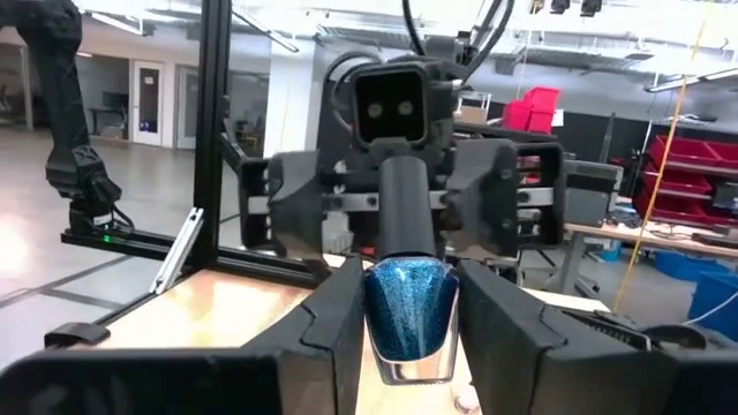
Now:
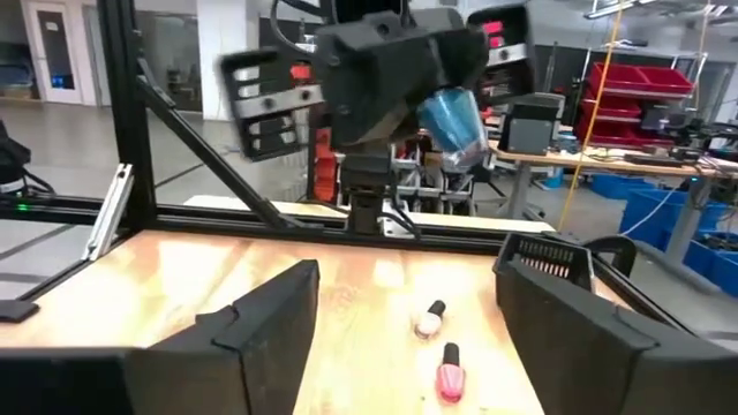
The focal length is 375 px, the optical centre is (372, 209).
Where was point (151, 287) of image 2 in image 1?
[205, 325]
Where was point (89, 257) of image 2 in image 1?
[155, 290]
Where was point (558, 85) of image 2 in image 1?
[616, 156]
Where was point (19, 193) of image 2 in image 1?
[106, 225]
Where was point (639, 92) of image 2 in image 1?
[708, 168]
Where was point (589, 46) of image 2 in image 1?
[650, 119]
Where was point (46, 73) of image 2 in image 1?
[137, 118]
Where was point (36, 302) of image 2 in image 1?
[108, 328]
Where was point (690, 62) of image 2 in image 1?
out of view
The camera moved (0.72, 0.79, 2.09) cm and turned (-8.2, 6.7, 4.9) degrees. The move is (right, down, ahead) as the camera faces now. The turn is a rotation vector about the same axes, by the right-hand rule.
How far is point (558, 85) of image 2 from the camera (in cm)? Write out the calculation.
Same point in image 1: (616, 156)
Lens distortion: small
With the camera's turn undone = (616, 156) rotated by (8.2, -6.7, -4.9) degrees = (557, 87)
Parallax in y = 87 - 85 = 2 px, too small to triangulate
Estimated depth ≈ 455.8 cm
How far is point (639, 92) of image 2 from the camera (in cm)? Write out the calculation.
Same point in image 1: (708, 168)
Lens distortion: small
With the camera's turn undone = (708, 168) rotated by (8.2, -6.7, -4.9) degrees = (638, 93)
Parallax in x = 638 - 639 = -1 px, too small to triangulate
Estimated depth ≈ 354.1 cm
